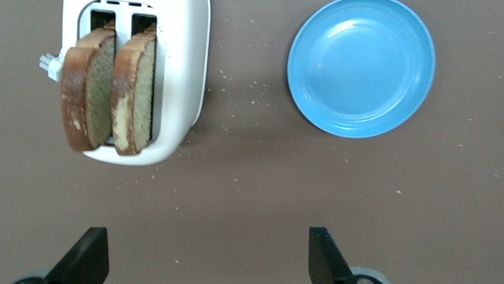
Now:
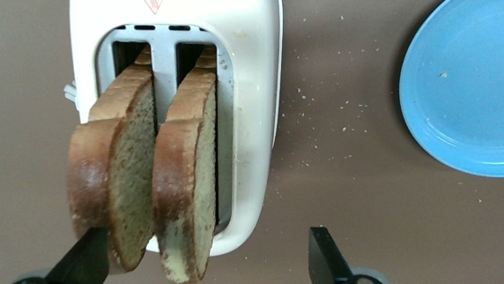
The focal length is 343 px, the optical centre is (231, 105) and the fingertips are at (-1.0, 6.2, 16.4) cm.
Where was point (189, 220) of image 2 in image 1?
[131, 99]
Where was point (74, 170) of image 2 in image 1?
[66, 70]
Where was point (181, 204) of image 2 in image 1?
[127, 88]
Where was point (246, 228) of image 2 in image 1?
[169, 141]
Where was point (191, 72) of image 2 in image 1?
[140, 33]
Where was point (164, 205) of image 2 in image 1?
[117, 89]
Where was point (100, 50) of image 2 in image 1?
[82, 15]
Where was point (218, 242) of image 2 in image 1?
[149, 150]
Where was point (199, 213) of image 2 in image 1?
[138, 107]
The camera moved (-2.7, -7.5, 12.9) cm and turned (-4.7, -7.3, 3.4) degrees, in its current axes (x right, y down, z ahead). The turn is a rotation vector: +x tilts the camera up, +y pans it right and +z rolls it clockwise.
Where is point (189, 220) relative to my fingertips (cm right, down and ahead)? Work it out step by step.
In image 1: (131, 99)
Lens distortion: small
Corrected for the turn = (131, 99) rotated by (4.7, 7.3, -3.4) degrees = (176, 76)
Shift in y = 76 − 220 = -144 px
Pixels from centre = 76 − 105 = -29 px
Depth = (focal length × move down − pixels from centre × move ahead) / shift = (343 × (-7.5) − (-29) × 12.9) / (-144) = (-2572.5 − (-374.1)) / (-144) = -2198.4 / (-144) = 15.3 cm
Right of the camera = (x − centre x) × depth / focal length = (189 − 231) × 15.3 / 343 = -1.9 cm
Down from the camera = (y − centre y) × depth / focal length = (220 − 105) × 15.3 / 343 = 5.1 cm
Offset = (right, down, depth) − fingertips = (-1.9, 5.1, 15.3) − (-1.0, 6.2, 16.4) = (-0.9, -1.1, -1.1) cm
Would closing now pinch that exact spot? maybe
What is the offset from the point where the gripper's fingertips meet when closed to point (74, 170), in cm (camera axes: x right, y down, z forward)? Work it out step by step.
In image 1: (66, 70)
Lens distortion: small
Corrected for the turn = (66, 70) rotated by (4.7, 7.3, -3.4) degrees = (113, 52)
Shift in y = 52 − 170 = -118 px
Pixels from centre = 52 − 105 = -53 px
Depth = (focal length × move down − pixels from centre × move ahead) / shift = (343 × (-7.5) − (-53) × 12.9) / (-118) = (-2572.5 − (-683.7)) / (-118) = -1888.8 / (-118) = 16.0 cm
Right of the camera = (x − centre x) × depth / focal length = (74 − 231) × 16.0 / 343 = -7.3 cm
Down from the camera = (y − centre y) × depth / focal length = (170 − 105) × 16.0 / 343 = 3.0 cm
Offset = (right, down, depth) − fingertips = (-7.3, 3.0, 16.0) − (-1.0, 6.2, 16.4) = (-6.3, -3.2, -0.4) cm
Would closing now pinch that exact spot? no
